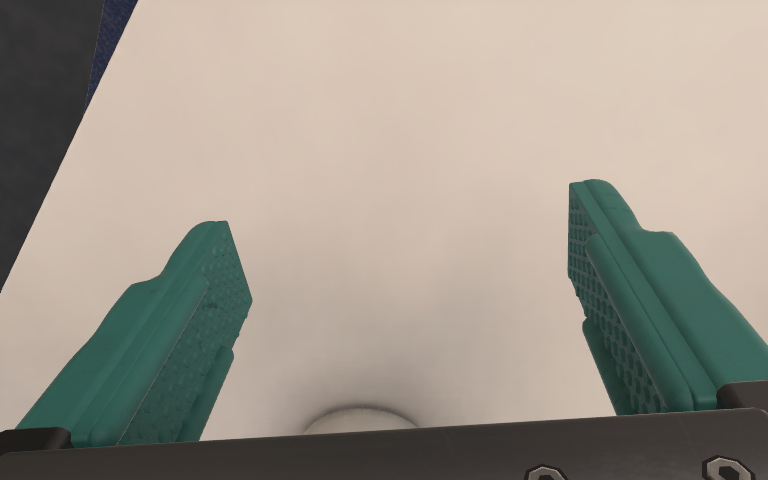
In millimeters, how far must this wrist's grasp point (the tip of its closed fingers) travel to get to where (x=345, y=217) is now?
107

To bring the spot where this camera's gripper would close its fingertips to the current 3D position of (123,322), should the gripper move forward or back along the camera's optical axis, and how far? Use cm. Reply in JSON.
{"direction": "back", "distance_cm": 4.0}

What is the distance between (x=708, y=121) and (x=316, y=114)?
6.38 inches

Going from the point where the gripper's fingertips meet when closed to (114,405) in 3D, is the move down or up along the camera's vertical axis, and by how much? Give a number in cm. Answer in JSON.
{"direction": "down", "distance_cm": 2.6}

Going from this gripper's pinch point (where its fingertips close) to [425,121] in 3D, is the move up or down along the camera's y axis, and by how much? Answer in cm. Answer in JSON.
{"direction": "up", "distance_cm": 5.2}

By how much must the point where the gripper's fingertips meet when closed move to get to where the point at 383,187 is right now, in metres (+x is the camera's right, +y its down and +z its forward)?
(-0.004, -0.025, 0.095)

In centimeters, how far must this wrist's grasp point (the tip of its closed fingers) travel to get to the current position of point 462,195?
10.3

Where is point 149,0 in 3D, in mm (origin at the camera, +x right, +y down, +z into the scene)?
(-91, -93, 215)

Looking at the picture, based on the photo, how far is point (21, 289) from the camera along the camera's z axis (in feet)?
0.944

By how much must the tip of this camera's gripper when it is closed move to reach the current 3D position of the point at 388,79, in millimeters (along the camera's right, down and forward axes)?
(-2, -67, 72)

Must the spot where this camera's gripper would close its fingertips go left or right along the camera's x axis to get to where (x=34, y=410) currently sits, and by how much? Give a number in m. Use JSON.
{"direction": "left", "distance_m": 0.063}

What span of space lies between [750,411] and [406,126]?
18.8 centimetres

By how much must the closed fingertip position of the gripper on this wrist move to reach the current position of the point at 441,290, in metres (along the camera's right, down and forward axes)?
(0.024, 0.023, 0.121)

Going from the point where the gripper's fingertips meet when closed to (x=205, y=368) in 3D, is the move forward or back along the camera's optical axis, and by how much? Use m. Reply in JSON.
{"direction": "back", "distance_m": 0.025}

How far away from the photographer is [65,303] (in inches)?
11.45

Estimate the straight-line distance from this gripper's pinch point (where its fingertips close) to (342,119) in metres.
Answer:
0.099

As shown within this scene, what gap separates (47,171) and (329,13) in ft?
3.516

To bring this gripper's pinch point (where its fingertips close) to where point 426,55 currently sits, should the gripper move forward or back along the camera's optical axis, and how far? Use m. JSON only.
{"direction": "forward", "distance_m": 0.066}

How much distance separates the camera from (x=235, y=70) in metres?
0.227

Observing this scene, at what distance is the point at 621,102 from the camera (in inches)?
8.85
